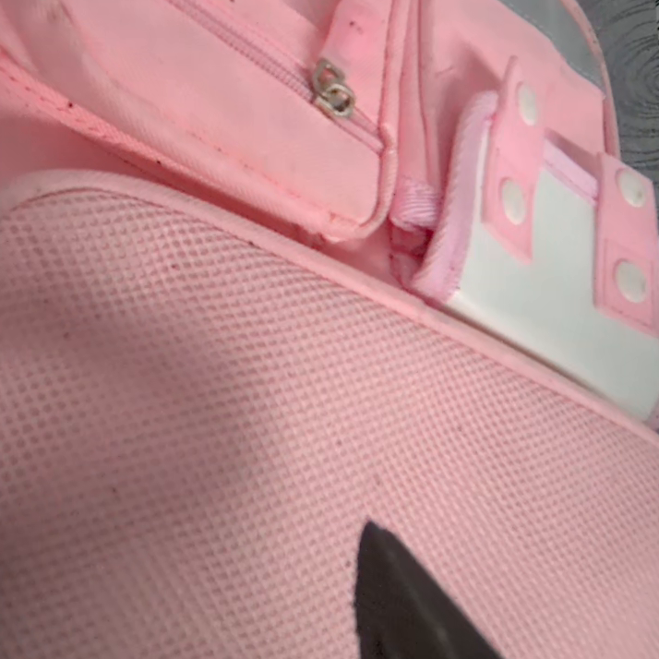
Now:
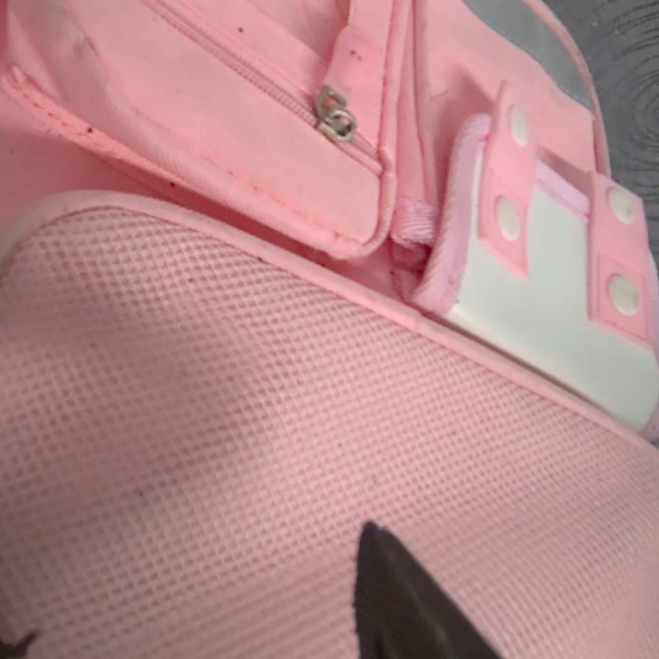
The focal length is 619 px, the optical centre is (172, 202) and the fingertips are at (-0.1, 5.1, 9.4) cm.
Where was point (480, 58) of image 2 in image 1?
[488, 32]
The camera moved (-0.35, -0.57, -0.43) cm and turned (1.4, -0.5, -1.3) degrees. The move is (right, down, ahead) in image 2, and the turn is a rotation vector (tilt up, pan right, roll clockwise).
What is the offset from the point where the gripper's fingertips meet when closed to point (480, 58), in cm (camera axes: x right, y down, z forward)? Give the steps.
Same point in image 1: (488, 32)
Lens distortion: small, but non-square pixels can throw off triangulation
Depth by eye ~ 21.5 cm
Right of the camera ~ 10.7 cm
Down from the camera ~ -4.7 cm
Offset = (right, down, depth) - fingertips = (10.7, -4.7, 21.5) - (-0.1, 5.1, 9.4) = (10.8, -9.8, 12.1) cm
Is that point where the fingertips would close? no
